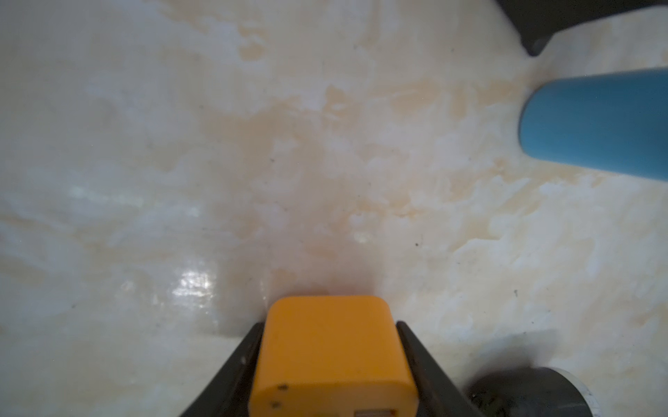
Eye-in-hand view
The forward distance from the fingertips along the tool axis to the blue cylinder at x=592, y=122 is 0.014 m.
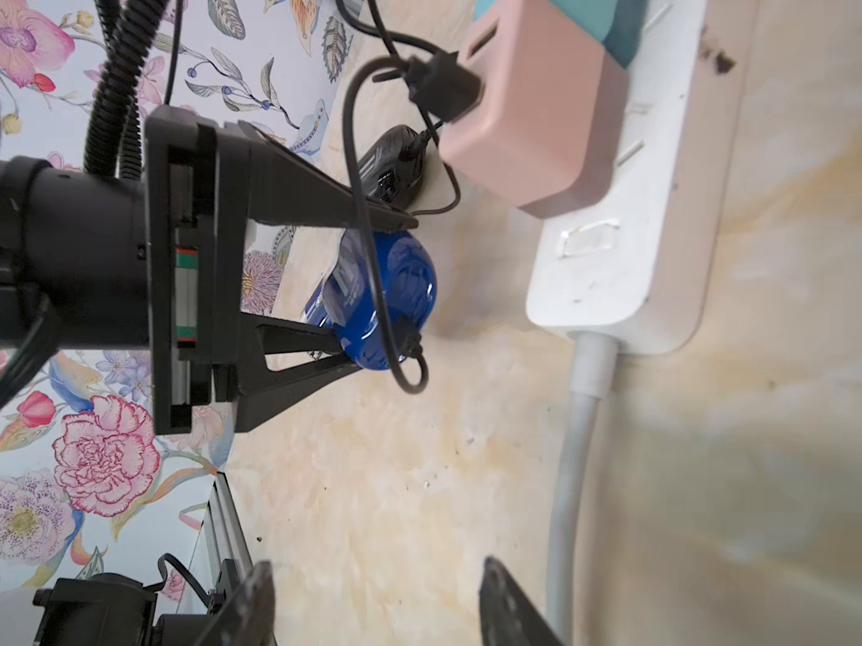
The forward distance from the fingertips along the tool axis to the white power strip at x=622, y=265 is 0.048 m.
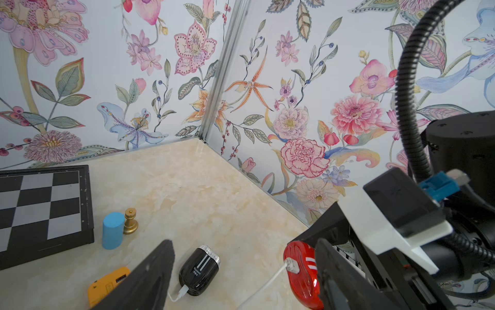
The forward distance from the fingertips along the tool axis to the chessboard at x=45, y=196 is 0.171 m.
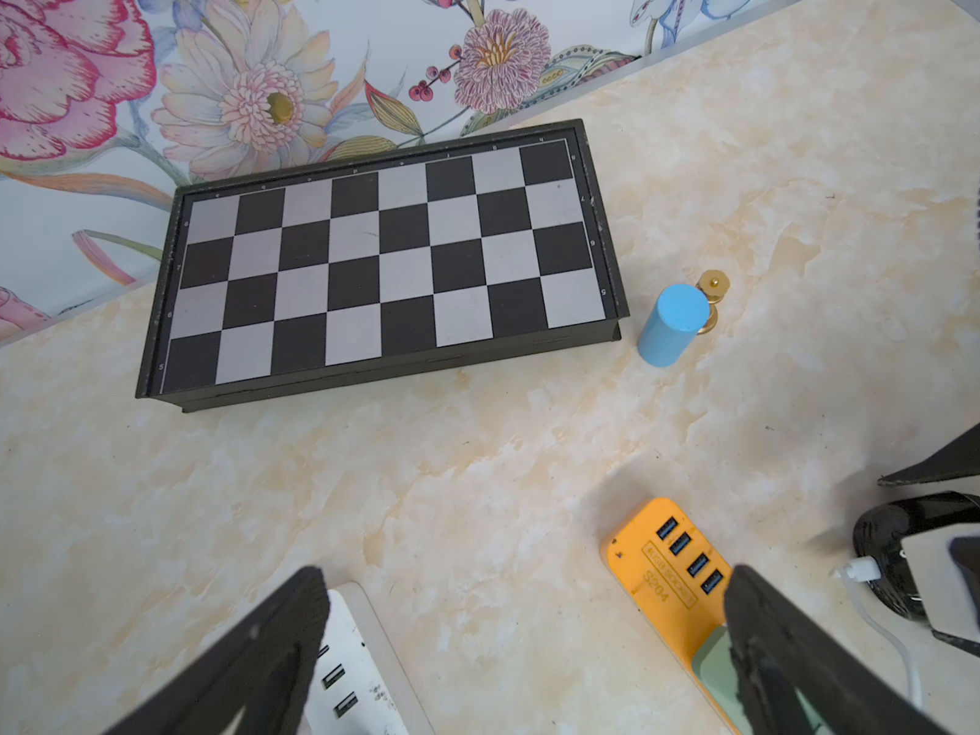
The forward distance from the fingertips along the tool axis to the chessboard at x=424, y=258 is 0.218 m.
